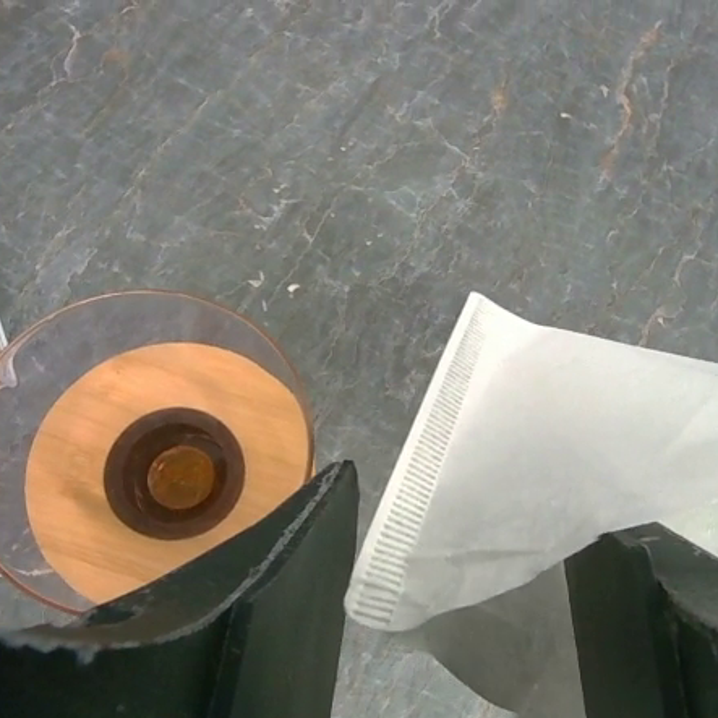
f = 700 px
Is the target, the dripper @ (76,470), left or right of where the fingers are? Left.
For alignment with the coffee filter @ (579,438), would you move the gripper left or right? Right.
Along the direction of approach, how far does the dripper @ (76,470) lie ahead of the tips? About 3.3 inches.
